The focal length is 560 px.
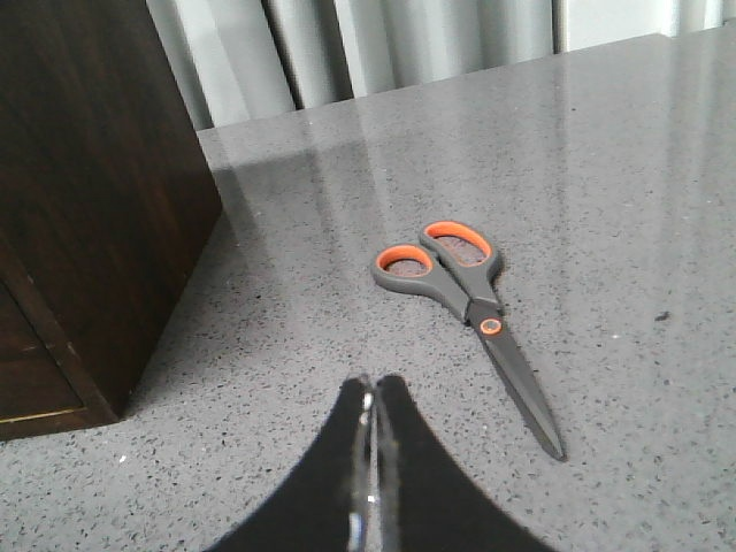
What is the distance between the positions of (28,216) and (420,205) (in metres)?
0.27

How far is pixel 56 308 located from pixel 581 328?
0.26 metres

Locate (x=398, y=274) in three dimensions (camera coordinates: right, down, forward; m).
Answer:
(0.017, 0.007, 0.368)

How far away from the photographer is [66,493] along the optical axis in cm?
26.8

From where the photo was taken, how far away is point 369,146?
58.0 cm

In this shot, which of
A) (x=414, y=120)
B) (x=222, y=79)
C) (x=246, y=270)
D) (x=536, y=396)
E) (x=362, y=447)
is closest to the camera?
(x=362, y=447)

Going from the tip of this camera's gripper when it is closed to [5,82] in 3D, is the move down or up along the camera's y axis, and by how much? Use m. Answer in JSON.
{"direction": "up", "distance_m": 0.112}

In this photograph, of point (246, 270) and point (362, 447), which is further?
point (246, 270)

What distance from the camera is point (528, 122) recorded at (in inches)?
21.55

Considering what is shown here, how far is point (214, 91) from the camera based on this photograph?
2.380 feet

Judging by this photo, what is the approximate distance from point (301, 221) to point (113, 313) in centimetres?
18.7

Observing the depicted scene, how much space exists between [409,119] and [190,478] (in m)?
0.47

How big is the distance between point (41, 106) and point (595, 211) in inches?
13.14

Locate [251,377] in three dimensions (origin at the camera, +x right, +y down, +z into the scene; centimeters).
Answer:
(-6.7, 6.3, 31.2)

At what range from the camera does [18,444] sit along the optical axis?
303mm

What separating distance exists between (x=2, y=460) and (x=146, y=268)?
12.6 centimetres

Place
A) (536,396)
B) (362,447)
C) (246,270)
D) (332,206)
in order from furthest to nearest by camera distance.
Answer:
(332,206) > (246,270) > (536,396) > (362,447)

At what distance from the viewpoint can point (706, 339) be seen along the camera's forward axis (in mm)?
270

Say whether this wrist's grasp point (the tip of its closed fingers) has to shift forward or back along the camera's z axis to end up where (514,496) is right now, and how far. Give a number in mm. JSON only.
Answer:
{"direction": "forward", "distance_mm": 104}

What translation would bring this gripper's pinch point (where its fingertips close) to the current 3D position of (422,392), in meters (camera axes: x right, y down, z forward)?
(0.024, 0.032, 0.160)

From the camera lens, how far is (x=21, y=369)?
276 millimetres

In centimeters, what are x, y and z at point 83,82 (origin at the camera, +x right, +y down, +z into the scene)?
(-15.9, -10.0, 31.3)

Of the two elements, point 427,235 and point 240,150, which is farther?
point 240,150

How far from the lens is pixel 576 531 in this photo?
20.5cm

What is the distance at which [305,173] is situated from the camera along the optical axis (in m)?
0.56

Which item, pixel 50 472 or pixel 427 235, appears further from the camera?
pixel 427 235

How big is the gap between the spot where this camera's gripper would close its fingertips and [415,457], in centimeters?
3.8
